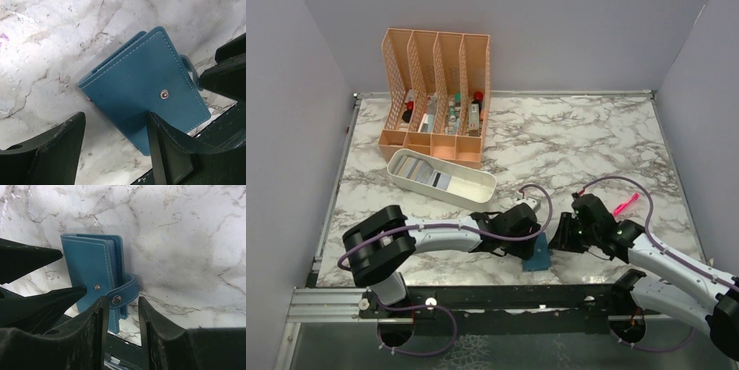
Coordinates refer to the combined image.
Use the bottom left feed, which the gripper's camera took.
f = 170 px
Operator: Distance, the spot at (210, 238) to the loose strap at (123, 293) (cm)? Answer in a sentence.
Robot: The vector from the spot at (210, 238) to the loose strap at (123, 293) has a length of 8.6 centimetres.
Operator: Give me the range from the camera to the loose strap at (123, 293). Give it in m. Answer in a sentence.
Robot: The loose strap at (123, 293) appears at a camera distance of 0.156 metres.
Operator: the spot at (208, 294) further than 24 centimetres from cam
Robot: no
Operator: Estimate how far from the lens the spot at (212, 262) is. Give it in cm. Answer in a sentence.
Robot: The z-distance from the camera to the spot at (212, 262) is 13.3 centimetres.
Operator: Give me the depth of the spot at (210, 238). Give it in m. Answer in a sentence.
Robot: From where the picture was taken, the spot at (210, 238) is about 0.127 metres away.
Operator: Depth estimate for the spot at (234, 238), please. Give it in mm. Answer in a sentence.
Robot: From the viewpoint of this photo, the spot at (234, 238) is 119 millimetres away.
